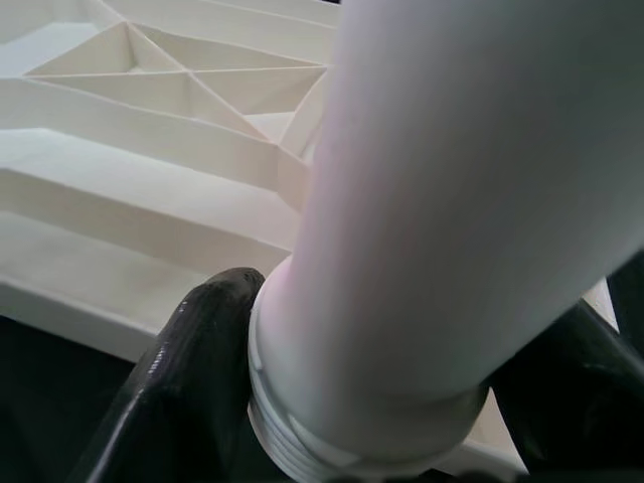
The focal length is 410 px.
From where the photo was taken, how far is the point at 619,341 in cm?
6.2

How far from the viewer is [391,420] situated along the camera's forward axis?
62mm

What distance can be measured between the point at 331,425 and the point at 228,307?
2.6cm

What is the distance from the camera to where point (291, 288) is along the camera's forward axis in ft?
0.20

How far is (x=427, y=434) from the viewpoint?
0.06 meters

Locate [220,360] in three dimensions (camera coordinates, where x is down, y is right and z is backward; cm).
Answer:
(1.9, -1.6, -6.2)

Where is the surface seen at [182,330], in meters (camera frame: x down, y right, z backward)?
(0.015, -0.022, -0.064)

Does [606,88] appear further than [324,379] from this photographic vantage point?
No

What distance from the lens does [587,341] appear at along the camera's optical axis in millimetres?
61

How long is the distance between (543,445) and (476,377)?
0.050 feet

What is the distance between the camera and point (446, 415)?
2.55 inches

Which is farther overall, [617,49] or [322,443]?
[322,443]

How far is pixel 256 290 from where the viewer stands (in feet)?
0.26

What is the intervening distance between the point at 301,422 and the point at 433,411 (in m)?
0.02

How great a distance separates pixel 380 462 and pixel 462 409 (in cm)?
1.6

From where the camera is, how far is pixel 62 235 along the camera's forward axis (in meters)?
0.18

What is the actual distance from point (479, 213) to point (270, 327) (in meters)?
0.04

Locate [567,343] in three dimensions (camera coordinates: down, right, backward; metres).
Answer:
(0.016, 0.037, -0.061)

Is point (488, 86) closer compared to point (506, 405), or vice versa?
point (488, 86)

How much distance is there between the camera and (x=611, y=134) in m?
0.04
